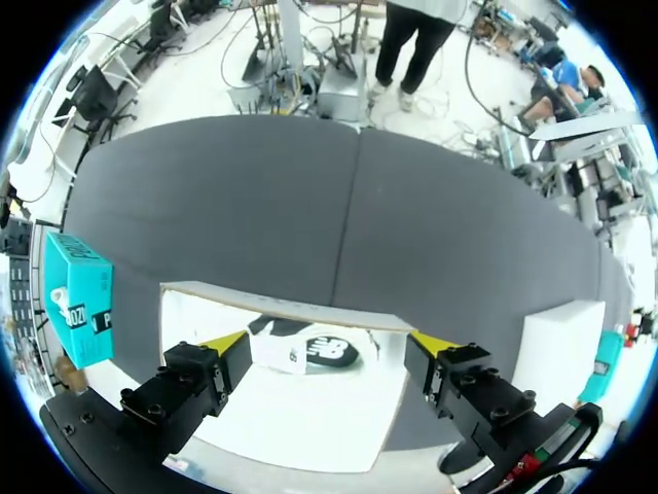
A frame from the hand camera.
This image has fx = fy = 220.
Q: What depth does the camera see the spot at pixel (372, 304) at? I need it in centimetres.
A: 35.4 centimetres.
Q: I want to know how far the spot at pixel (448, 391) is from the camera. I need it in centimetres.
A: 6.1 centimetres.
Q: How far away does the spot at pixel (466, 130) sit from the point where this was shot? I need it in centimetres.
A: 120.7 centimetres.
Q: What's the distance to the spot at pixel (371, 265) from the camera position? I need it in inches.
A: 14.2 inches.
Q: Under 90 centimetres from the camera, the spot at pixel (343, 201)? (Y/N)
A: Y.
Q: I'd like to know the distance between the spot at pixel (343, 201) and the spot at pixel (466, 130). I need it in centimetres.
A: 154.6 centimetres.
